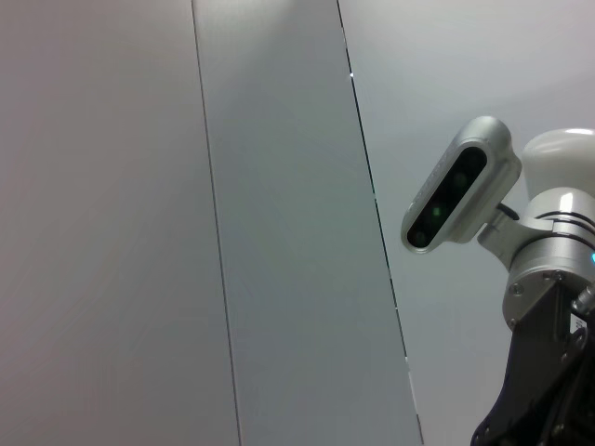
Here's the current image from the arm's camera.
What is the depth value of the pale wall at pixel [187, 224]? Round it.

Depth: 57 cm.

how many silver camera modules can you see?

There is one silver camera module.

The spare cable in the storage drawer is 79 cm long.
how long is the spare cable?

79 cm

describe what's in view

A robot arm with a silver camera and a black gripper is on the right, in front of plain pale panels with thin seams between them.

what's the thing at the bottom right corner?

It's a black gripper mounted on the end of a robot arm.

